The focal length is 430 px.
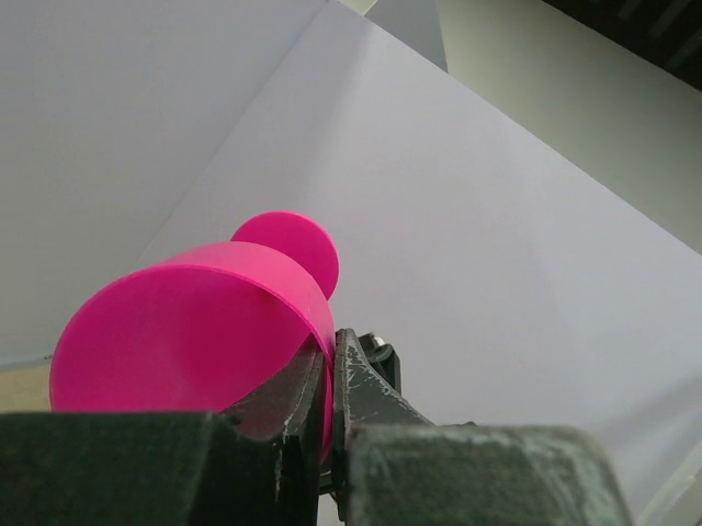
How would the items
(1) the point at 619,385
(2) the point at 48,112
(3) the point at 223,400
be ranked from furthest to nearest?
(1) the point at 619,385
(2) the point at 48,112
(3) the point at 223,400

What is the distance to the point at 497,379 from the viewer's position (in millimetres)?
755

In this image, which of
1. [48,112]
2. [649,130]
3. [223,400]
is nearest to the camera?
[223,400]

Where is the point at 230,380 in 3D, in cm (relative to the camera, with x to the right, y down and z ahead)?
(-5.2, 4.7, 17.5)

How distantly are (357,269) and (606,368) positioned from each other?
18.56 inches

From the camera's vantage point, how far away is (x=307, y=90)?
0.85 m

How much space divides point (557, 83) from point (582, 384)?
1.78m

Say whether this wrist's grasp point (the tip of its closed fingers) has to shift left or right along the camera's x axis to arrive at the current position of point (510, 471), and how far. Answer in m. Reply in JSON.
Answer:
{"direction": "right", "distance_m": 0.019}

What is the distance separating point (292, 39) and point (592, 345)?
31.76 inches

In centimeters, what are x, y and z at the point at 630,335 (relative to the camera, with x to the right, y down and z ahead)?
(47.6, 12.0, 73.5)

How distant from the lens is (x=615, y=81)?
2001mm

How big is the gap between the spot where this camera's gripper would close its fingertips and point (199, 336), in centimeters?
5.9

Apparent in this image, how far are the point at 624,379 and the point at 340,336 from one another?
2.554 ft

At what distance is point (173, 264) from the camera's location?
4.60 inches

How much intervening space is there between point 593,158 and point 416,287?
5.340 feet

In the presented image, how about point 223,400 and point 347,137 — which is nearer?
point 223,400

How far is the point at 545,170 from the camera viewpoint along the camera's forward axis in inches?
30.57

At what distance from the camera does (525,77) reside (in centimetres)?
205.6

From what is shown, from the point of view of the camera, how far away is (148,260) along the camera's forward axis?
88.7cm

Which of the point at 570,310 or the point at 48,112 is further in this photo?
the point at 570,310

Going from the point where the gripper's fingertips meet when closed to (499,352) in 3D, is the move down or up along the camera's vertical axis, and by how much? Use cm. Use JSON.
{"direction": "down", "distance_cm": 12.8}

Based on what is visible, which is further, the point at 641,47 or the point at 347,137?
the point at 641,47

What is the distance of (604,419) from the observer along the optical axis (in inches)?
28.67

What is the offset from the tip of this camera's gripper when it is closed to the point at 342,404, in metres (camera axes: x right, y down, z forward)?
(0.005, 0.002, -0.066)

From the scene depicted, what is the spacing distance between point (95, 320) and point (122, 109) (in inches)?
24.88

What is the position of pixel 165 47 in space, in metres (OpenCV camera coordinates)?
(-0.285, -0.327, 0.629)

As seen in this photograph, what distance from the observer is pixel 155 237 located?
0.89 m
